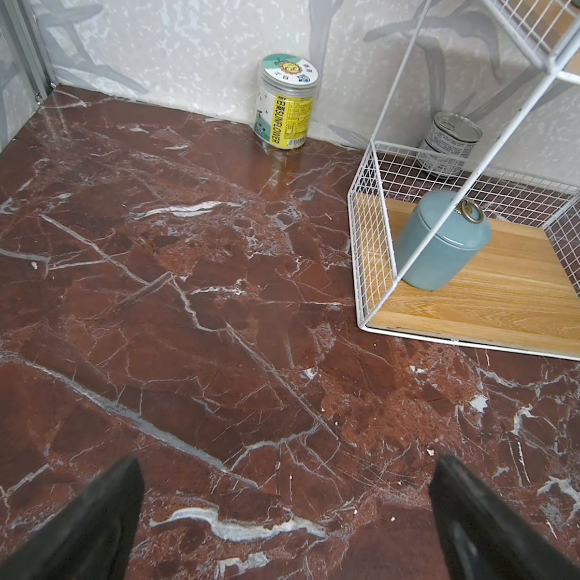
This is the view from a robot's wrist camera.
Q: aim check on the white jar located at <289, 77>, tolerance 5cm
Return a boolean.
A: false
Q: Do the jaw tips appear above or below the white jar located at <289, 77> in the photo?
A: In the photo, the jaw tips are below the white jar located at <289, 77>.
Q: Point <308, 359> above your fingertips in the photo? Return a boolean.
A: True.
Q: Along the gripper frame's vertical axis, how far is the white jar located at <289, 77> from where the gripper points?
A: You'd move 0.126m up.
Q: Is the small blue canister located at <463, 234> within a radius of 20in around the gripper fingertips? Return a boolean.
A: true
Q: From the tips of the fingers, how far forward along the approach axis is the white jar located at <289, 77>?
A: Close to 0.423m.
